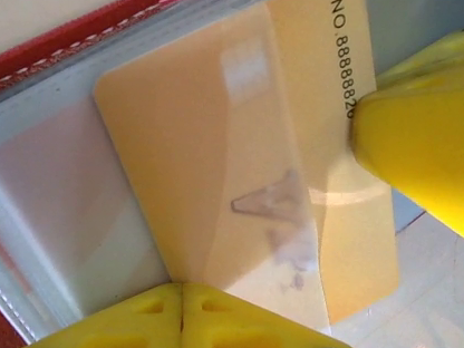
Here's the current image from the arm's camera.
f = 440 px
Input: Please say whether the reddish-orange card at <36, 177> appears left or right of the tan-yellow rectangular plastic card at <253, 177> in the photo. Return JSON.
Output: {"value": "left"}
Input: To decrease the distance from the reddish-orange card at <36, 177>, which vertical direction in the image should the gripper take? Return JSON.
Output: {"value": "up"}
